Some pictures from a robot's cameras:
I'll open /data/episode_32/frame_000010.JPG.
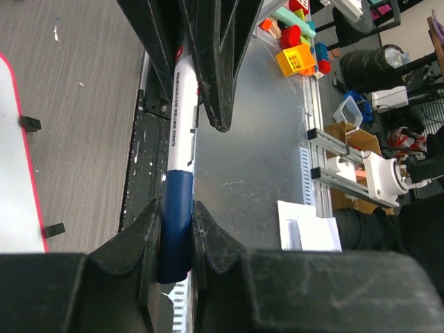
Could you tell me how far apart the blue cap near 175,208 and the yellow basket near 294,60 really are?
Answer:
84.7 centimetres.
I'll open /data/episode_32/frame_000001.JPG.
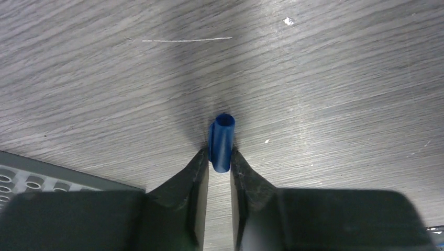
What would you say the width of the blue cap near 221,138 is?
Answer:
1.5 centimetres.
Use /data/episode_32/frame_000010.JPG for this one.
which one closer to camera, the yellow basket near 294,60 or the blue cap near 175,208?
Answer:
The blue cap.
